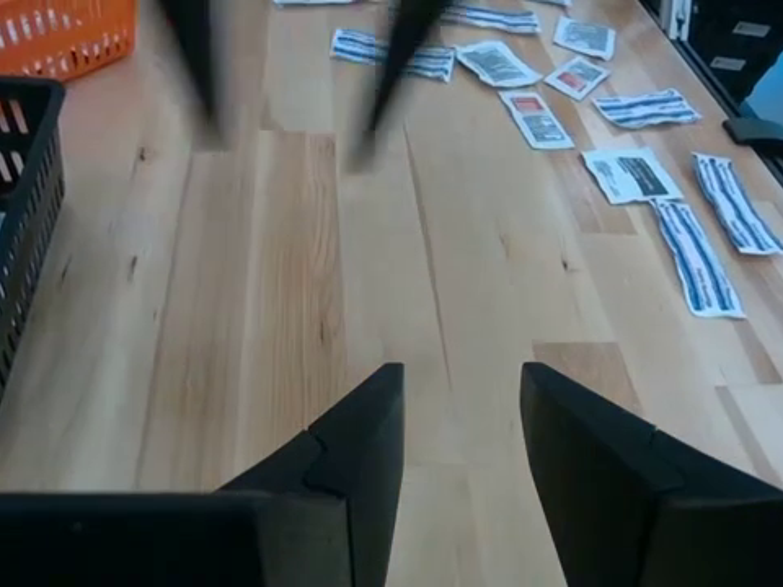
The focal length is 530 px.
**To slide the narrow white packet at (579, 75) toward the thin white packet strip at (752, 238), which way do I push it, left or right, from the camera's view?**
right

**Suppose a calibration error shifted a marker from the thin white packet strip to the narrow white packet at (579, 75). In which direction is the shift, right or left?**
left

